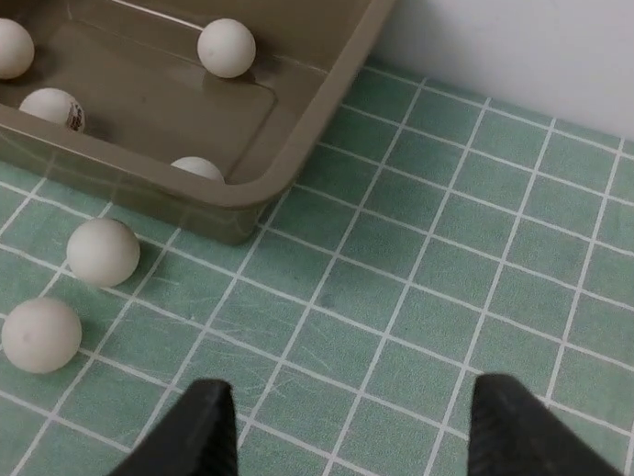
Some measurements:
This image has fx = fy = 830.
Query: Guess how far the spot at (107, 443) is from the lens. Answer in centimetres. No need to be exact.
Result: 44cm
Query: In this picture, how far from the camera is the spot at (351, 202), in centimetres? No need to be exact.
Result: 54cm
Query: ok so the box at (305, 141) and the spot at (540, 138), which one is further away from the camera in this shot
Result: the spot at (540, 138)
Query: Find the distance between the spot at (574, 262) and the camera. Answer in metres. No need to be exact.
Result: 0.52m
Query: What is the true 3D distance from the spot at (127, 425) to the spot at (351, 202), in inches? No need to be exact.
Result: 8in
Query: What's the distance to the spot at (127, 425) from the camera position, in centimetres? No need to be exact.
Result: 44cm
